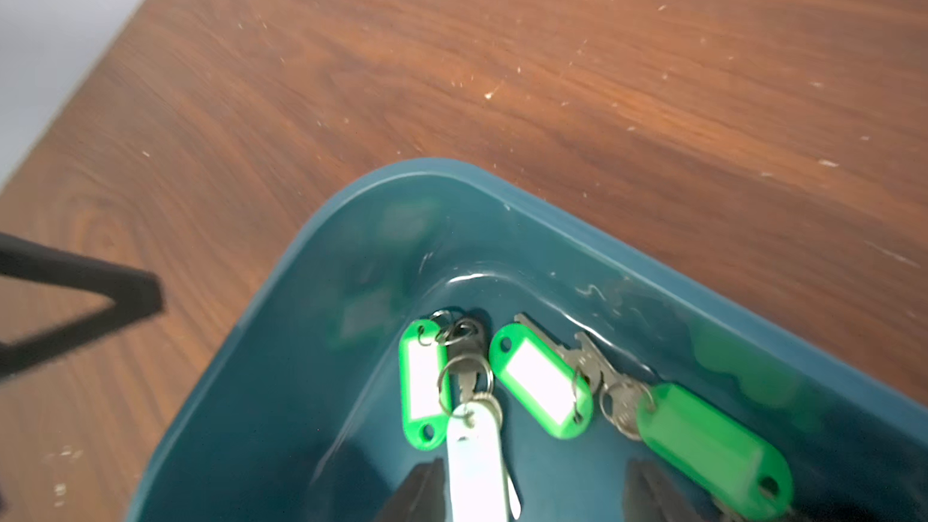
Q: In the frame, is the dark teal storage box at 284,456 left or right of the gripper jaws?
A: Left.
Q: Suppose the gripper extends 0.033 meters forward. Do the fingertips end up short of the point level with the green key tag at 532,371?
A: Yes.
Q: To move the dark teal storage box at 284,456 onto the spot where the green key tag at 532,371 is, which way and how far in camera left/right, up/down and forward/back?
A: 0.094 meters right, 0.030 meters up, 0.002 meters forward.
